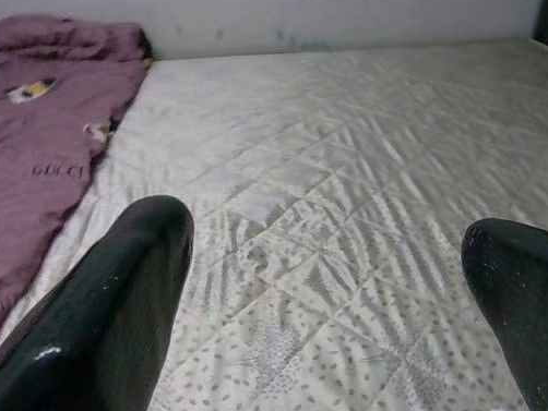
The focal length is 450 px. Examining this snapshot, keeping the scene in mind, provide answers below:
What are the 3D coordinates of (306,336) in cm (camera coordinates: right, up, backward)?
(3.7, -15.1, -50.9)

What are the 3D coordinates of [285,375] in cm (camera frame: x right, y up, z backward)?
(1.3, -18.1, -47.1)

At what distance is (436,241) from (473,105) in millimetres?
515

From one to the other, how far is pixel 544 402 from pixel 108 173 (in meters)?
0.831

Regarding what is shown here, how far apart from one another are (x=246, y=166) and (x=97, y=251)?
0.746 m

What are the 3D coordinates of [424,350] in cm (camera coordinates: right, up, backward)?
(16.6, -16.1, -48.1)

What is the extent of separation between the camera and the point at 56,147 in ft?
2.807

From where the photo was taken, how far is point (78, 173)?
0.798 m

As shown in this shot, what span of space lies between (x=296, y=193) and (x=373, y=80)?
1.784 feet

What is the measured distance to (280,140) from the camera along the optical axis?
0.891 metres

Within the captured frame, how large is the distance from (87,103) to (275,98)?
0.419m

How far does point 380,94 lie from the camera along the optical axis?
41.69 inches

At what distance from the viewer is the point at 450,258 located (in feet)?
1.947

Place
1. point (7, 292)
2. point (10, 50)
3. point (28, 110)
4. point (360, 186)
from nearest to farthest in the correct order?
point (7, 292)
point (360, 186)
point (28, 110)
point (10, 50)

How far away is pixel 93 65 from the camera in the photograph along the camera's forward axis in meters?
1.179

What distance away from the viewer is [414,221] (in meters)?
0.661

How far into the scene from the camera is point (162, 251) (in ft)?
0.276

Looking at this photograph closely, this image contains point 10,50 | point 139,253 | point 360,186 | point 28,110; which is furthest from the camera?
point 10,50

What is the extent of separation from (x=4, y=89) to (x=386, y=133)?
0.894 m

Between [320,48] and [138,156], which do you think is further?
[320,48]

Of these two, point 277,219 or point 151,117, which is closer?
point 277,219

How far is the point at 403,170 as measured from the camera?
0.779 metres

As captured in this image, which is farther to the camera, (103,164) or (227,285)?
(103,164)
